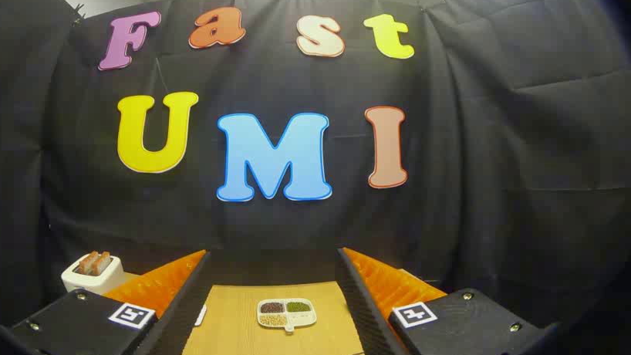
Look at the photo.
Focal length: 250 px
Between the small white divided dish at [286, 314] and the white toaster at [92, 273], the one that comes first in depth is the white toaster.
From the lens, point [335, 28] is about 67.8 cm away.
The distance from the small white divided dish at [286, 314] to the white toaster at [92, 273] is 48.0 cm.
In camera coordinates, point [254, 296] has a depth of 66.0 cm.
